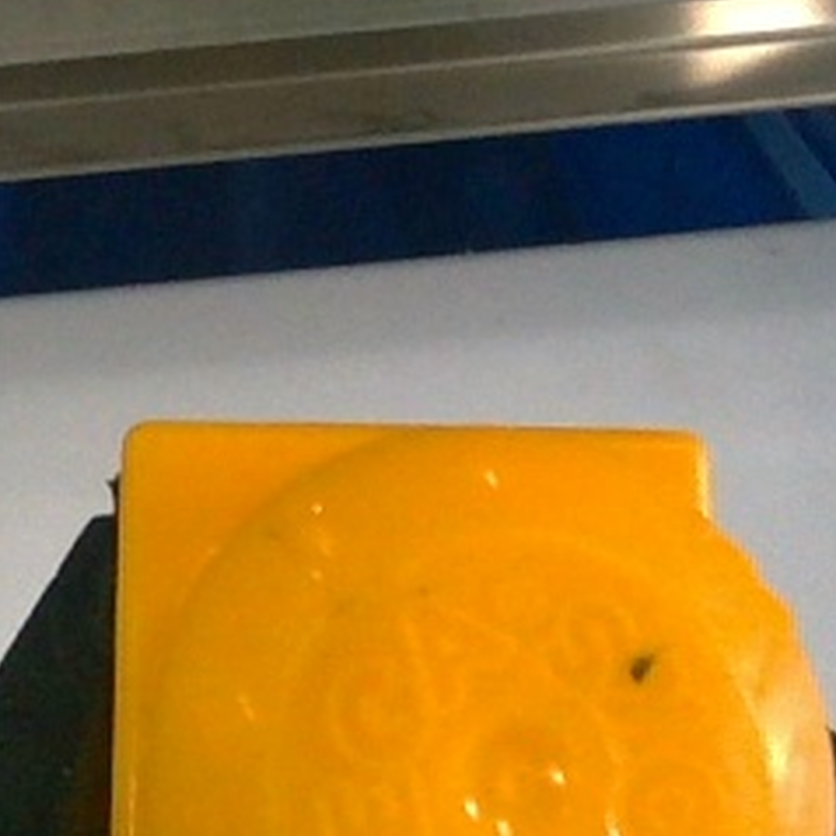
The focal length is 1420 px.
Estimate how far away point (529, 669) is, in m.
0.064
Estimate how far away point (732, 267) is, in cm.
40.5
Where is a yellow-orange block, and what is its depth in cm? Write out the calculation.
Pixel: (466, 750)
Endpoints: (120, 748), (830, 748)
Span in pixels = 830 − 120 = 710 px
True span ≈ 3.3 cm
Distance = focal length × true span / span in pixels = 1420 × 3.3 / 710 = 6.6 cm
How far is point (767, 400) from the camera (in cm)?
36.9
